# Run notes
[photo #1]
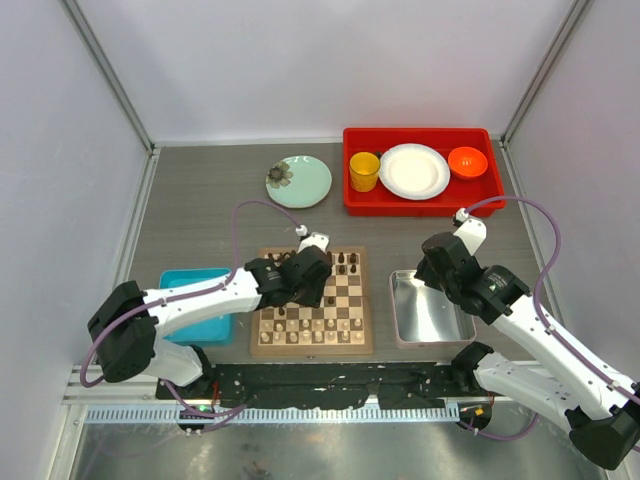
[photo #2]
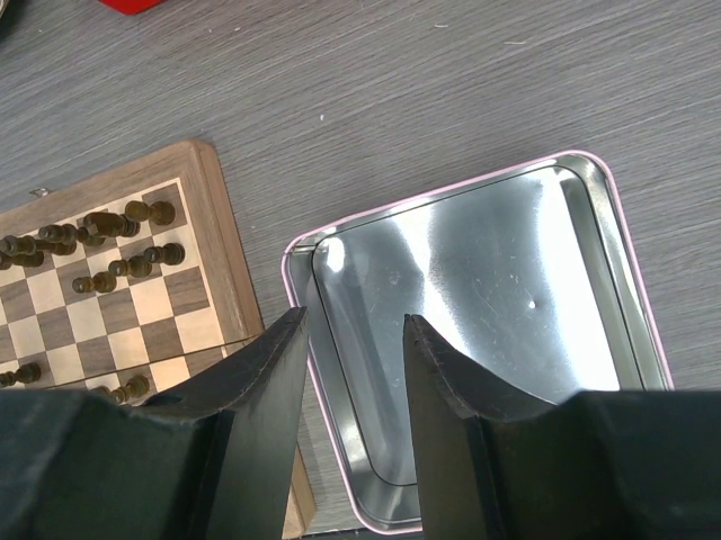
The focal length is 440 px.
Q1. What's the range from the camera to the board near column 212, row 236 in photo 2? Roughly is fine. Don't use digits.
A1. thirty centimetres

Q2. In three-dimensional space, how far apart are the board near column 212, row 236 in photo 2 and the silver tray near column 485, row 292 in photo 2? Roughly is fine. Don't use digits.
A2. eighteen centimetres

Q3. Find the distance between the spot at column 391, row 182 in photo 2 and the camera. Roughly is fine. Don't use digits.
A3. twenty-nine centimetres

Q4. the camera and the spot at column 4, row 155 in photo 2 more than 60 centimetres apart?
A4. no

